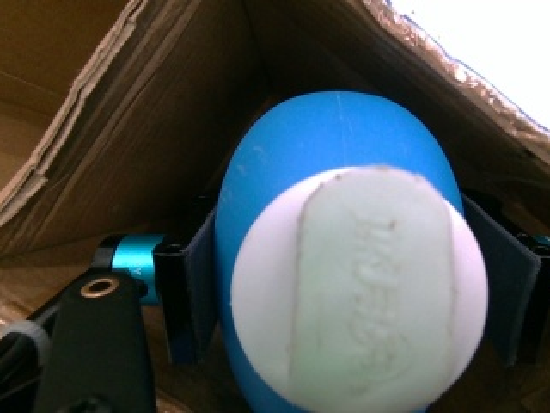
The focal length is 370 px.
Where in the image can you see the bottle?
(348,172)

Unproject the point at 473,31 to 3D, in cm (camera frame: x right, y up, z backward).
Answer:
(12.5, 11.0, -22.3)

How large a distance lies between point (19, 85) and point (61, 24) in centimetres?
3.6

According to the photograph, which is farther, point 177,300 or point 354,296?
point 177,300

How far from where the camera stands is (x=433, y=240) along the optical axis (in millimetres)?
57

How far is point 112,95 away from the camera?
0.087 meters

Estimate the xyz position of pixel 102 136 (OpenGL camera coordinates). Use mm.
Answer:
(-42, 17, -95)

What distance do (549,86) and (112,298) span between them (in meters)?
0.267

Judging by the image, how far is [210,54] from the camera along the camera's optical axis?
0.115 meters

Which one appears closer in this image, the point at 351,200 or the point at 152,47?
the point at 351,200

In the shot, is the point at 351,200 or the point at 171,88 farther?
the point at 171,88

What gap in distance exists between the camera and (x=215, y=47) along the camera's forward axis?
0.376 ft

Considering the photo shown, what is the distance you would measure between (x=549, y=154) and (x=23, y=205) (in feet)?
0.369

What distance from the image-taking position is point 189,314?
8.0 cm

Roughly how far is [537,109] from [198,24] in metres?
0.222

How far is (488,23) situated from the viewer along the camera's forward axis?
222 millimetres

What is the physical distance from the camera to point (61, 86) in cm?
21.8

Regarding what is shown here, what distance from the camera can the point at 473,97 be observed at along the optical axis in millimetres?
72
